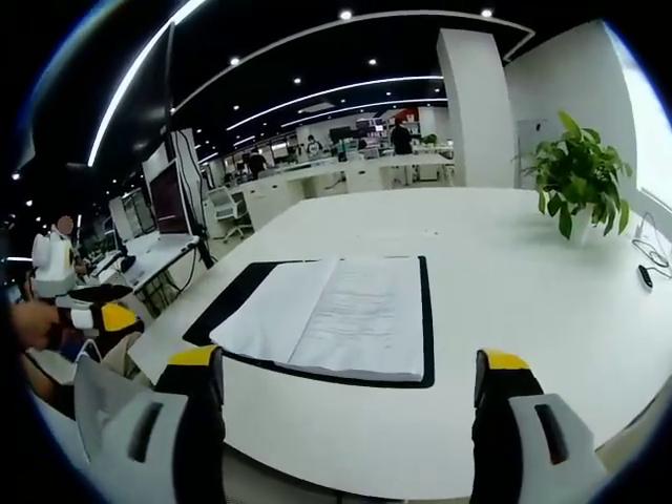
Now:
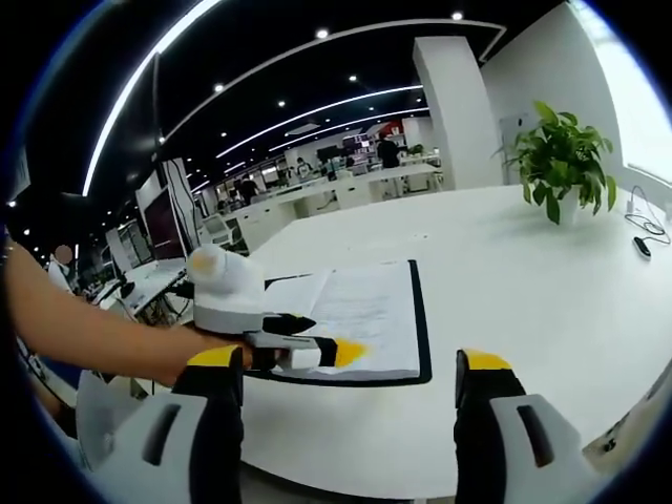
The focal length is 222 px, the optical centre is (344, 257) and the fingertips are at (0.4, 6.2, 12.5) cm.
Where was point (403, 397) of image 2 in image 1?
[405, 399]
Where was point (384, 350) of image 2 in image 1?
[390, 350]
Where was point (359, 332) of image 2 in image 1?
[365, 329]
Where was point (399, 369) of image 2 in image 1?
[403, 371]
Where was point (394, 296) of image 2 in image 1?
[402, 294]
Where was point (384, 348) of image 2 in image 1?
[390, 348]
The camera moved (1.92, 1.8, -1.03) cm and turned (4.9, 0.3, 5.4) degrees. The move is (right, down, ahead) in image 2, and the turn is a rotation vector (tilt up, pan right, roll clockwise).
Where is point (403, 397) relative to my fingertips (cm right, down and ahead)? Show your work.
In image 1: (405, 399)
Lens distortion: too large to triangulate
Depth: about 21.4 cm
Right of the camera: about 6.8 cm
Down from the camera: about 16.2 cm
Offset = (right, down, depth) - fingertips = (6.8, 16.2, 21.4) - (0.4, 6.2, 12.5) = (6.4, 10.0, 8.9) cm
Is that point where the fingertips would close? no
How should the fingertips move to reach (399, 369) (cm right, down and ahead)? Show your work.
In image 1: (403, 371)
Lens distortion: too large to triangulate
Depth: about 23.8 cm
Right of the camera: about 6.6 cm
Down from the camera: about 13.4 cm
Offset = (right, down, depth) - fingertips = (6.6, 13.4, 23.8) - (0.4, 6.2, 12.5) = (6.2, 7.2, 11.3) cm
Is that point where the fingertips would close? no
